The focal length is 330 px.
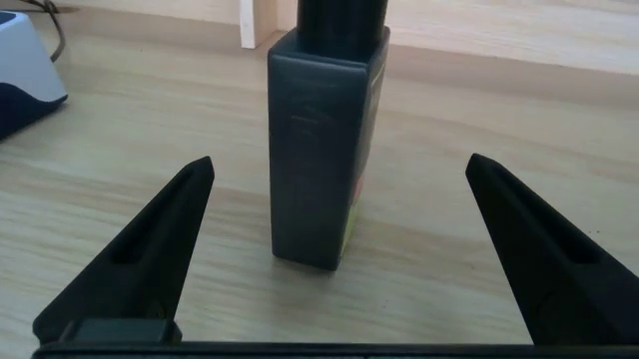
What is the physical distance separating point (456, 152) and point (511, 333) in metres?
0.136

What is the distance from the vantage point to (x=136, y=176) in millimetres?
199

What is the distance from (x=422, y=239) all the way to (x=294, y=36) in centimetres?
11.9

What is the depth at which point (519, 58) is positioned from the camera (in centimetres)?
40.8

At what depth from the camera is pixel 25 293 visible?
138mm

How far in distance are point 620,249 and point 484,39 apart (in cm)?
31.0

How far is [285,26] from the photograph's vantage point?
1.464ft

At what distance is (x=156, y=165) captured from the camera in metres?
0.209

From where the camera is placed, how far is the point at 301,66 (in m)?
0.102

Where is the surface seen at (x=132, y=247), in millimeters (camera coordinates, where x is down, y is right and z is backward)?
(16, -45, -81)

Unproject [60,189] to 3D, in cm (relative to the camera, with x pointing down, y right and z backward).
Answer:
(0.5, -14.5, -18.8)

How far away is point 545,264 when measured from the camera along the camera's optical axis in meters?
0.080

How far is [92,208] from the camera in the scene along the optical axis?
17.6cm

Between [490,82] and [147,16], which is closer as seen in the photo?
[490,82]

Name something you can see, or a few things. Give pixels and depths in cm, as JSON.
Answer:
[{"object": "counter", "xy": [100, 150], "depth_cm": 21.9}]

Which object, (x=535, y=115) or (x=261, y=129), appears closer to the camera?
(x=261, y=129)

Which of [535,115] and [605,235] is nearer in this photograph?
[605,235]

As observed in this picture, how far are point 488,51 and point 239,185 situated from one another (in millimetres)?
372
